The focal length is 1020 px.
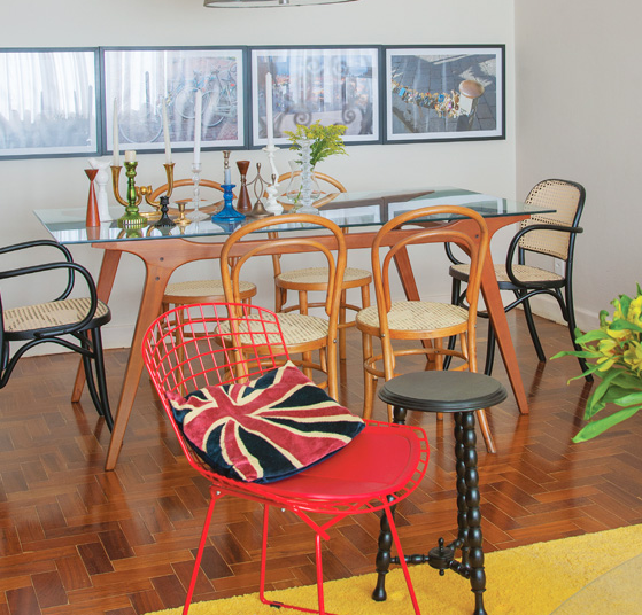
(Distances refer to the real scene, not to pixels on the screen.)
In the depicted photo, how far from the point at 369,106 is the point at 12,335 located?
9.48 ft

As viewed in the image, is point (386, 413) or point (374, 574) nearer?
point (374, 574)

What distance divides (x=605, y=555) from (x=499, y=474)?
75cm

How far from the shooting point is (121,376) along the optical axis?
17.1 feet

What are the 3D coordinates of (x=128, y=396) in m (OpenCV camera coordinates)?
(-0.72, 0.33, 3.85)

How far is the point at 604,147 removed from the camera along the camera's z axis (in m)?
5.37

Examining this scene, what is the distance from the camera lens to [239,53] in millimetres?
5766

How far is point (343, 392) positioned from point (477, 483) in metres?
2.13

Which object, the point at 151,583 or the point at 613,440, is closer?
the point at 151,583

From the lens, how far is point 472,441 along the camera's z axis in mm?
2632

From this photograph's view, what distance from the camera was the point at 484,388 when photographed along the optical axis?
2706mm

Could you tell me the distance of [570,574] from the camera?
281 cm

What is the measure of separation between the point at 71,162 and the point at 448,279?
2369 millimetres

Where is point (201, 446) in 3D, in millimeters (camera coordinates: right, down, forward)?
(-290, 340, 2487)

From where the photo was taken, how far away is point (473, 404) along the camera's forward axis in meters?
2.60

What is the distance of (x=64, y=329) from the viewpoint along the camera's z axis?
4.01 meters

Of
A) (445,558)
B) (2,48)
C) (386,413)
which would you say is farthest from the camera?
(2,48)

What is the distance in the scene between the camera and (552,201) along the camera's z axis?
4889 millimetres

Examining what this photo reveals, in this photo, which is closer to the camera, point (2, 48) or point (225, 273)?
point (225, 273)

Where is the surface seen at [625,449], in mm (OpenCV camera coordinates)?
(1161, 541, 3827)

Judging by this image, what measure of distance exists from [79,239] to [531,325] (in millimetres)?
2200

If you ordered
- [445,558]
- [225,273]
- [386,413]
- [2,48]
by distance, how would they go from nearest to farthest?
[445,558]
[225,273]
[386,413]
[2,48]

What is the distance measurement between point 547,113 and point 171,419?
13.2ft
